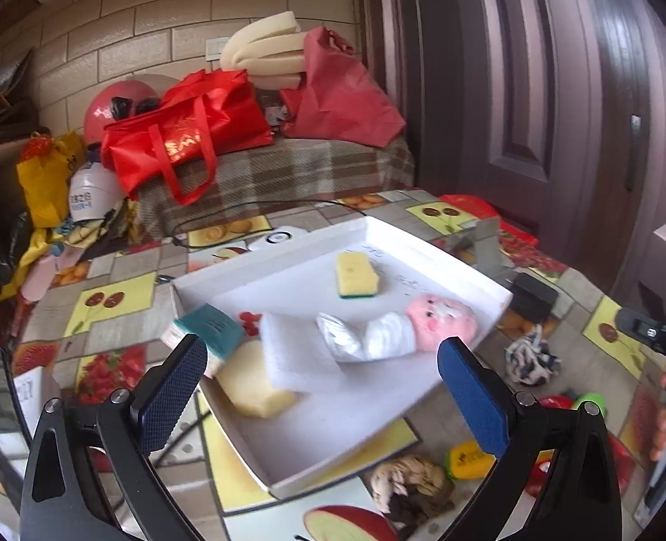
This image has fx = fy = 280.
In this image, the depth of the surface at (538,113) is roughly 47.8 cm.
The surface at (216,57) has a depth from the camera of 64.5 cm.
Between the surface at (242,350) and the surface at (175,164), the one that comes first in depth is the surface at (242,350).
